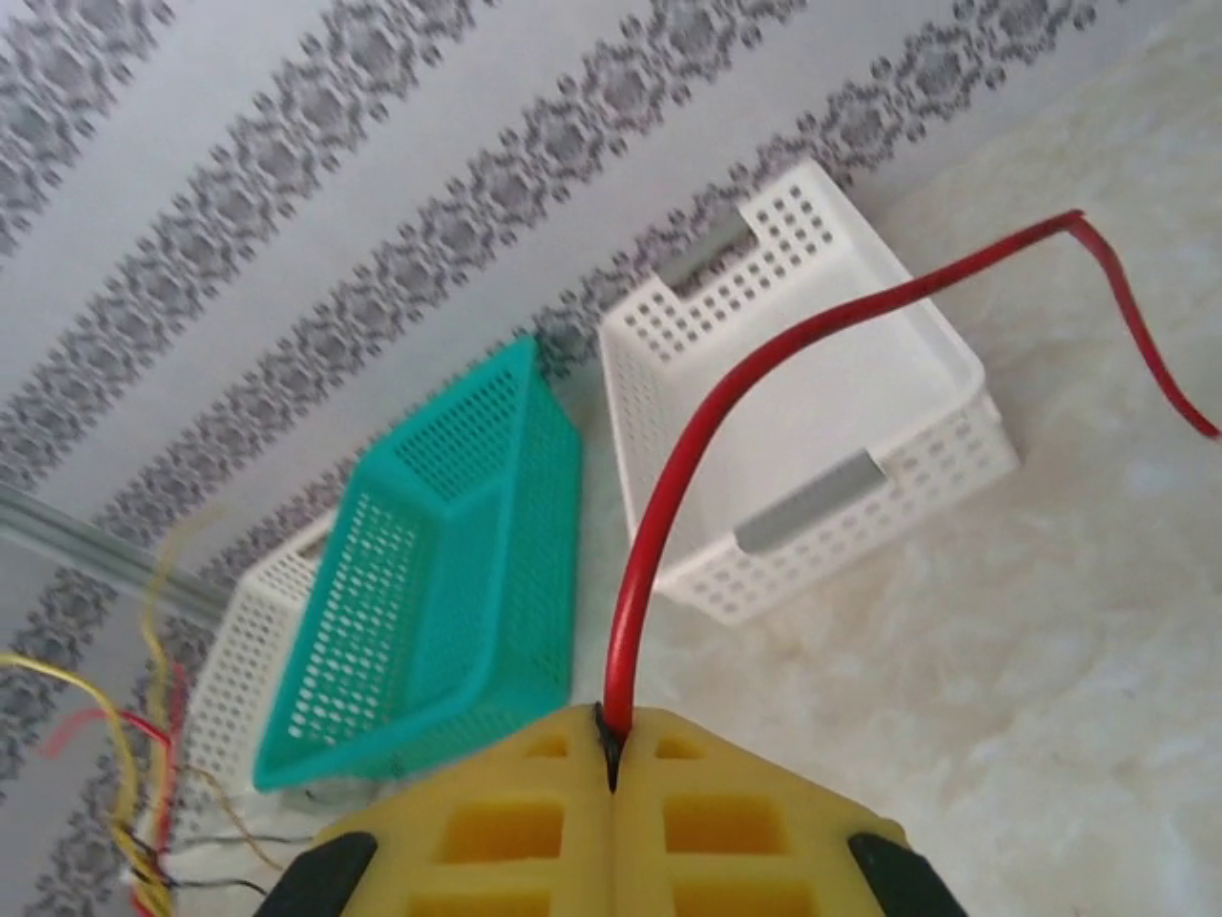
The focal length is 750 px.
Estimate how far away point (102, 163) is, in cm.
57.8
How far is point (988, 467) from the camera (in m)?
0.388
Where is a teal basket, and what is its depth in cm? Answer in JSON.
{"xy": [434, 639], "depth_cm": 67.9}
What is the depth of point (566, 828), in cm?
6.6
